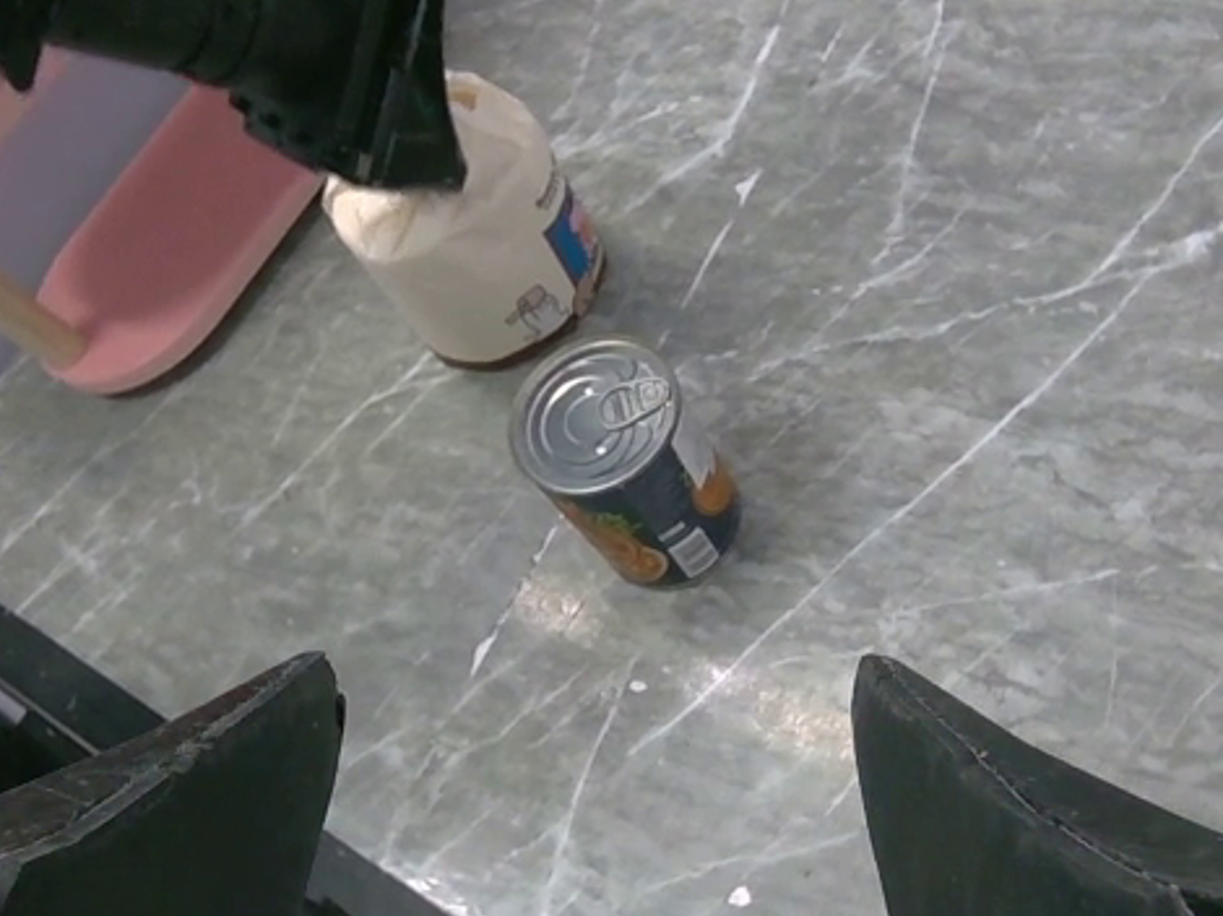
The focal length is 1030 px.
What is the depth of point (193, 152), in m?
0.744
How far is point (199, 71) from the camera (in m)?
0.367
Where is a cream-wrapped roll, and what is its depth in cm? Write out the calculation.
Pixel: (490, 266)
Edge pixels: (391, 296), (555, 164)
Span in the image = sqrt((555 - 391)^2 + (296 - 164)^2) = 211 px
Actual span ≈ 10.7 cm
Distance from the camera = focal length * actual span / span in the image = 1030 * 10.7 / 211 = 52.2 cm
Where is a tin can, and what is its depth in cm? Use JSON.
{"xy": [604, 441], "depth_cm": 41.5}
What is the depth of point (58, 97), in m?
0.746
